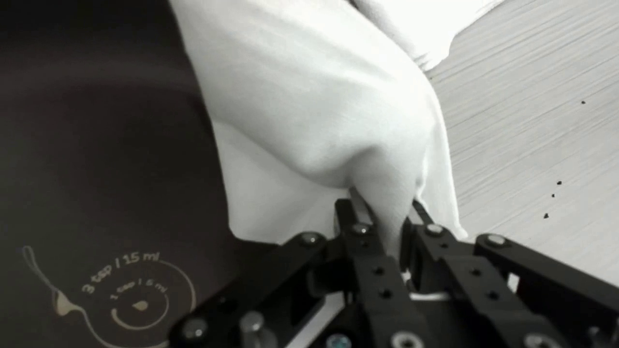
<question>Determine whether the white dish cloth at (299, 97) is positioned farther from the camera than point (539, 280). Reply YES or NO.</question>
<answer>YES</answer>
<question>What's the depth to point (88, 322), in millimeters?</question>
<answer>196 millimeters</answer>
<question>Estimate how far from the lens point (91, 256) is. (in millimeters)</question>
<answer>189 millimeters</answer>
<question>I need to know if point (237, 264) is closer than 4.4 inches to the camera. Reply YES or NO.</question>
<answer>NO</answer>
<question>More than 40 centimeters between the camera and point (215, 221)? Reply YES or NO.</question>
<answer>NO</answer>
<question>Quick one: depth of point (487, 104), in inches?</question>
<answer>9.3 inches</answer>
